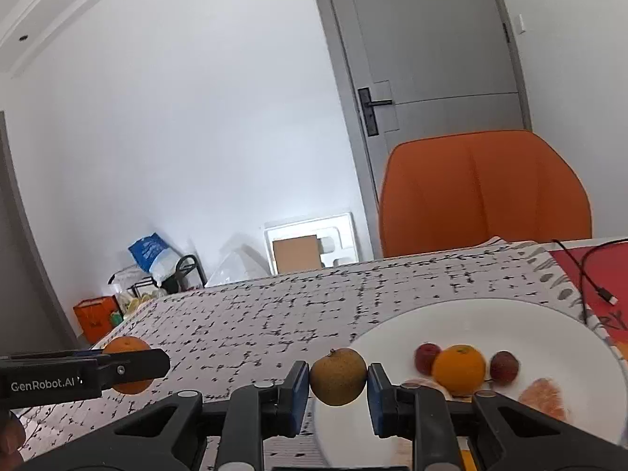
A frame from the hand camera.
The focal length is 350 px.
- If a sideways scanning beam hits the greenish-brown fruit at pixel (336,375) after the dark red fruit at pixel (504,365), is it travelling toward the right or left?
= left
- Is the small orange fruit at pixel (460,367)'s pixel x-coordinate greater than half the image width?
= yes
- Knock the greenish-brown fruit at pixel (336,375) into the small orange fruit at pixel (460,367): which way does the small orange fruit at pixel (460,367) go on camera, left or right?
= right
